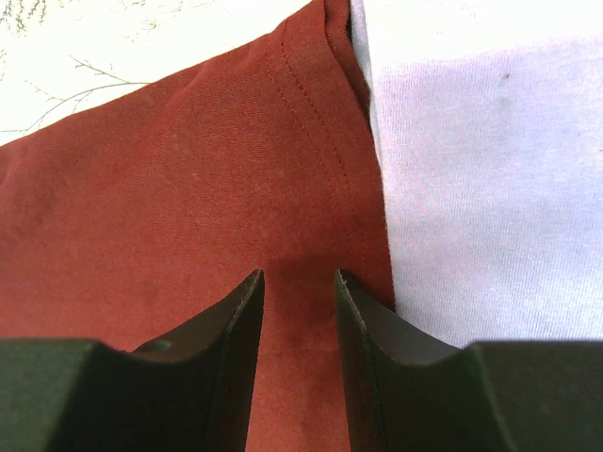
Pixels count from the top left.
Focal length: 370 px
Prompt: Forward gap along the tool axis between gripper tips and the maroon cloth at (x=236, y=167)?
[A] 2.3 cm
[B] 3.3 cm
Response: B

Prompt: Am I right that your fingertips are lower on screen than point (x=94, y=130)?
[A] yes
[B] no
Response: A

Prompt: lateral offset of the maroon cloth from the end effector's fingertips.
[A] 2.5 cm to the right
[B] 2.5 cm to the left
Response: B

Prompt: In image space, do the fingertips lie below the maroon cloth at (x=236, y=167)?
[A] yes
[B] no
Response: A

